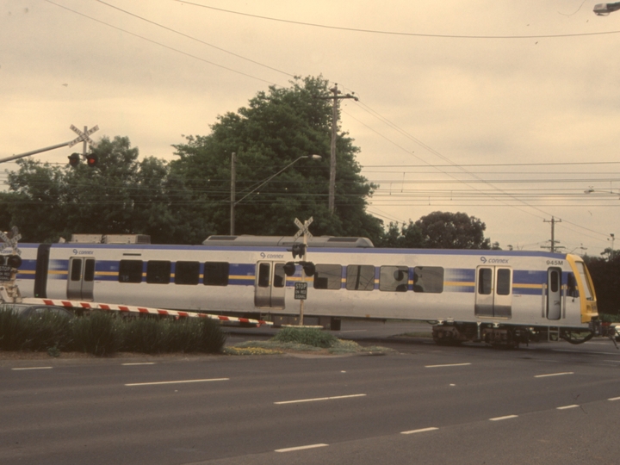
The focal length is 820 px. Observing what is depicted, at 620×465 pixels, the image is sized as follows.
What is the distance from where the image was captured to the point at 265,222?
172 feet

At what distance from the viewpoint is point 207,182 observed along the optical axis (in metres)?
56.1

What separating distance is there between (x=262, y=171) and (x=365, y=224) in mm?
9909

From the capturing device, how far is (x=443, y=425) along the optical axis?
11.1m

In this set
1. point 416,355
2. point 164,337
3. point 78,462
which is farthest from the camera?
point 416,355

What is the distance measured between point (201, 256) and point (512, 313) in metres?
12.3

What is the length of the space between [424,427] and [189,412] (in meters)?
3.26

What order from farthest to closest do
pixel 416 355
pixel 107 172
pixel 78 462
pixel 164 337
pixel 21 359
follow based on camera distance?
pixel 107 172, pixel 416 355, pixel 164 337, pixel 21 359, pixel 78 462

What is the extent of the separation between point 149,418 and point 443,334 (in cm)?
2017

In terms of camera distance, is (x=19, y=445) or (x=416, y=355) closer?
(x=19, y=445)

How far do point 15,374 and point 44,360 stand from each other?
2.42 metres

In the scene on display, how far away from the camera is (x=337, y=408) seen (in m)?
12.5

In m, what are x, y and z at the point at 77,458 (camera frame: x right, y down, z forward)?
(-2.27, 2.21, 8.06)

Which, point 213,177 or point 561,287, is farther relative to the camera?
point 213,177

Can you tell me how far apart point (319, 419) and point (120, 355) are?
9544mm

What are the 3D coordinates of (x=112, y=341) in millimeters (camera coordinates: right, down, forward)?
(-4653, 2566, 19364)

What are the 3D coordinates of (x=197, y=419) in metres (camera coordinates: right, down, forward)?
(-1.49, 2.48, 10.85)

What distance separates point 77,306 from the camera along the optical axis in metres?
26.0

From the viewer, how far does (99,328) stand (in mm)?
19246

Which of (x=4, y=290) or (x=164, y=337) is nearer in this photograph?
(x=164, y=337)

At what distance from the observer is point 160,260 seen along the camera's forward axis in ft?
108

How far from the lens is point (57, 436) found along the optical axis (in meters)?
9.19

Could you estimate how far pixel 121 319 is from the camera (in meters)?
20.4
